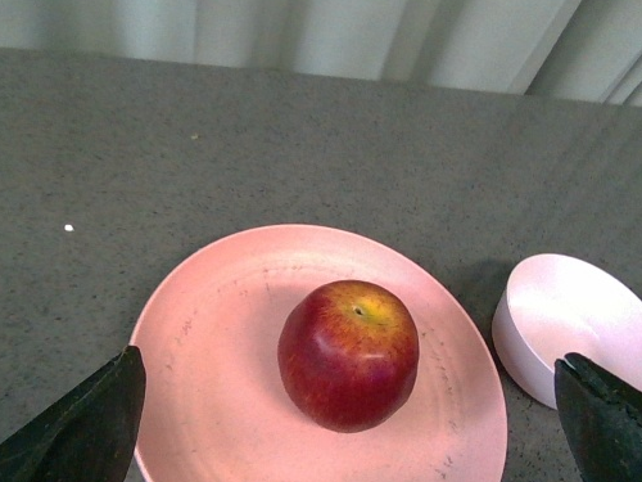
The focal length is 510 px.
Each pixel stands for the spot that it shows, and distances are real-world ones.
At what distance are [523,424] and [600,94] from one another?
53.0 centimetres

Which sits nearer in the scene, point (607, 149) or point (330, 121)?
point (330, 121)

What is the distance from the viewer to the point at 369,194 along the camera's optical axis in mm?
450

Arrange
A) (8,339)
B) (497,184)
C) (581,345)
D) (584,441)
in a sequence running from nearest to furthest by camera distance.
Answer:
(584,441) → (8,339) → (581,345) → (497,184)

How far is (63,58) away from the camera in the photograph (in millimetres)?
484

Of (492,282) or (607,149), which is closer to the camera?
(492,282)

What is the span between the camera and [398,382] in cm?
25.6

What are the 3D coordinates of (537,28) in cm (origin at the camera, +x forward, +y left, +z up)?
(58.9, -24.2, 23.7)

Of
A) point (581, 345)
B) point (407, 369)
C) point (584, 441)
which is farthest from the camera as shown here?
point (581, 345)

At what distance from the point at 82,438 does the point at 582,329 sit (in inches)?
15.58

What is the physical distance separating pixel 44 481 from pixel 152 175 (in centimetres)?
35.9

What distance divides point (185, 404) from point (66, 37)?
39.7cm

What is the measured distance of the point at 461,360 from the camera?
1.094 ft

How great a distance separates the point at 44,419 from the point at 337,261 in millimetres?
299

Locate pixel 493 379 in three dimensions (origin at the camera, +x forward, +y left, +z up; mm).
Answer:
(313, -105, -85)

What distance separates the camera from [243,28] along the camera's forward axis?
1.687 feet

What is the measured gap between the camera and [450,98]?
0.609 metres

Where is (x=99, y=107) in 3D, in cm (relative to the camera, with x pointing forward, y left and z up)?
(44.4, 19.4, 11.7)

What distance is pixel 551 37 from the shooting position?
0.608 m

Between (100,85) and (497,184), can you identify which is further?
(497,184)

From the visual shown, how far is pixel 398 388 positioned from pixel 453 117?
0.400m

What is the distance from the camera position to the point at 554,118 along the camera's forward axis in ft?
2.077

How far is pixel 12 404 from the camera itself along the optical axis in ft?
0.846
